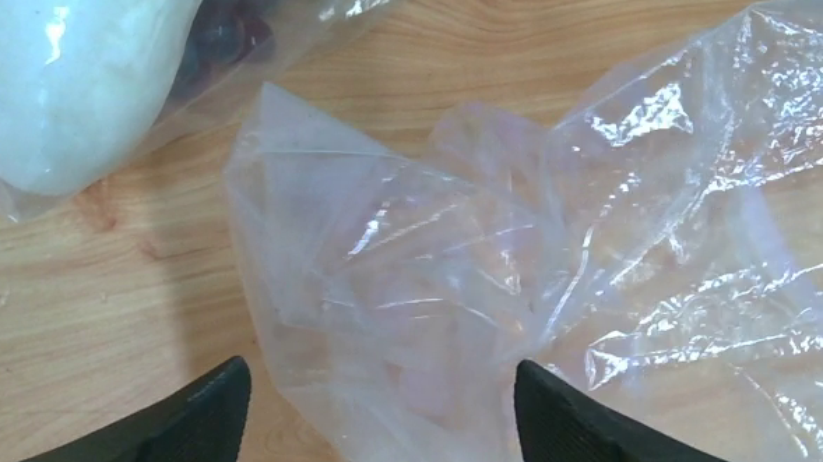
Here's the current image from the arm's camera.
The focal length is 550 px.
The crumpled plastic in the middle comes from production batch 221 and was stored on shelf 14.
How far forward must the end effector still travel before its fingertips come level with the bag at x=405, y=380, in mm? Reply in plain English.
=> 50 mm or so.
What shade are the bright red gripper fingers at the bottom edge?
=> They're black, not red.
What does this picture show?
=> Black gripper fingers are over a wood-grain surface with crumpled clear plastic, and at the top left a smooth white object and dark round items are in clear plastic.
Is the gripper currently to the right of the bag at x=405, y=380, so that it must move left?
=> nope
How far apart are the jaw tips and the point at x=62, y=57, in mm? Reply in plain English.
=> approx 113 mm
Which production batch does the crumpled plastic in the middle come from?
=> It comes from production batch 221.
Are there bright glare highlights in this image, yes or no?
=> Yes
